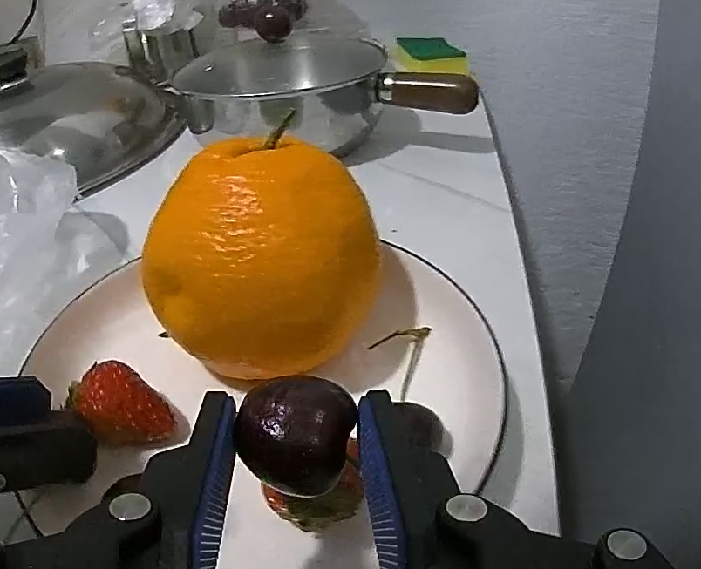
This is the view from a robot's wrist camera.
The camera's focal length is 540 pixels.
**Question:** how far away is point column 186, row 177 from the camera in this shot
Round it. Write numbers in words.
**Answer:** Nineteen centimetres

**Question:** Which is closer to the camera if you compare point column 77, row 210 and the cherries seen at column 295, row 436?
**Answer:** The cherries seen at column 295, row 436

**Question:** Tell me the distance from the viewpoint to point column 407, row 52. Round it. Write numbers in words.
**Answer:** Fifty-six centimetres

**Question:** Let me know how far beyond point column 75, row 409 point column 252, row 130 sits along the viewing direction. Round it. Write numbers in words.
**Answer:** Eighteen centimetres

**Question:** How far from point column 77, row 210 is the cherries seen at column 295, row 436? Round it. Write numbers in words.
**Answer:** Thirty-three centimetres

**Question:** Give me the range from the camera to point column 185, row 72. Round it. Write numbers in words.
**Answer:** Thirty-nine centimetres

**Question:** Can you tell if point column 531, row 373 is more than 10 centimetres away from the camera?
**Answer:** Yes

